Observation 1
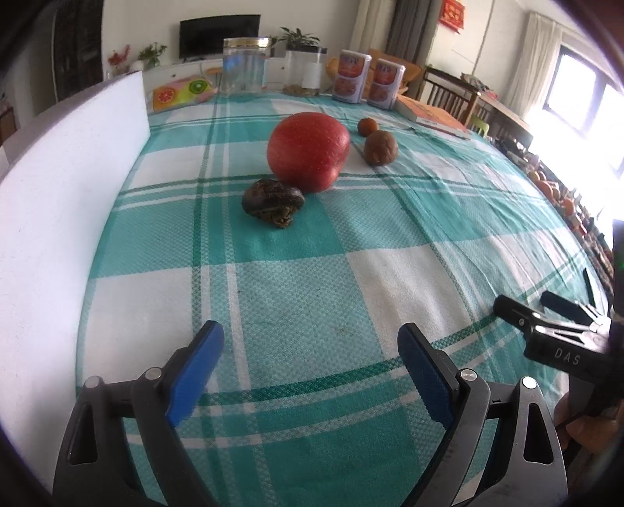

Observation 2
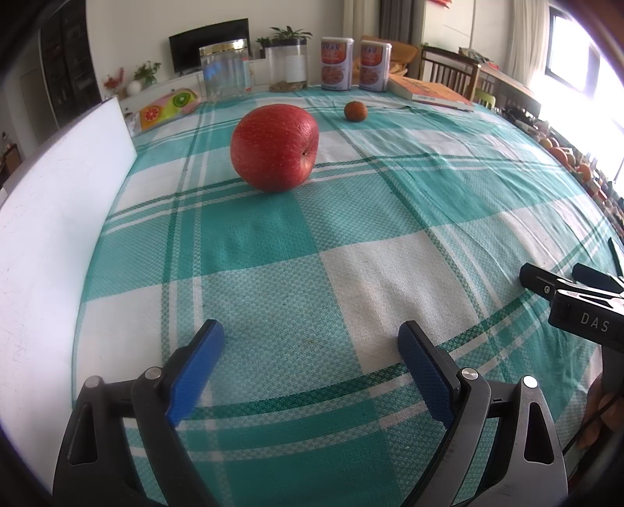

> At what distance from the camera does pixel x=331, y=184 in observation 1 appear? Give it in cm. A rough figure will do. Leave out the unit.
19
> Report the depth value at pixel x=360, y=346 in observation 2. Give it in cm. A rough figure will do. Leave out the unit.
11
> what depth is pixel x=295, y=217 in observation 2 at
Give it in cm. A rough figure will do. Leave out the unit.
16
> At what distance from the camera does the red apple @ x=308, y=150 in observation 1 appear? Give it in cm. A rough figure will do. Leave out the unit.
16
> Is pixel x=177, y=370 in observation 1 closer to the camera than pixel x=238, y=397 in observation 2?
Yes
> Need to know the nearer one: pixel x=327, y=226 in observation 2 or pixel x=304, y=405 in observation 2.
pixel x=304, y=405 in observation 2
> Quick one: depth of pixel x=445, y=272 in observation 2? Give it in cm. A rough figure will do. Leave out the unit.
13
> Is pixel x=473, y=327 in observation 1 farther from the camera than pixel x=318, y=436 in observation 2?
Yes
